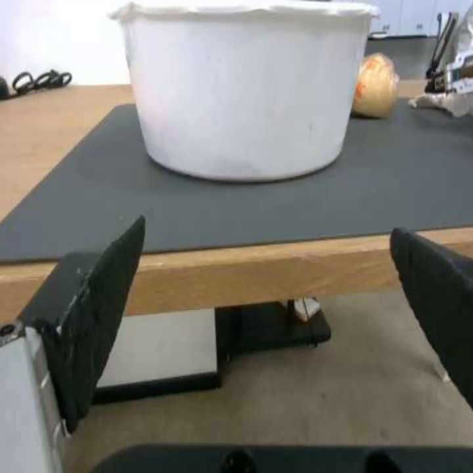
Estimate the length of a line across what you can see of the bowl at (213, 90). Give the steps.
True span ≈ 16.9 cm
Edge pixels: (133, 90), (354, 90)
Apparent span = 354 - 133 = 221 px
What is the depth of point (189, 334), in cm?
103.3
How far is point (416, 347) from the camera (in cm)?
122.6
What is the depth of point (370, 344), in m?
1.235
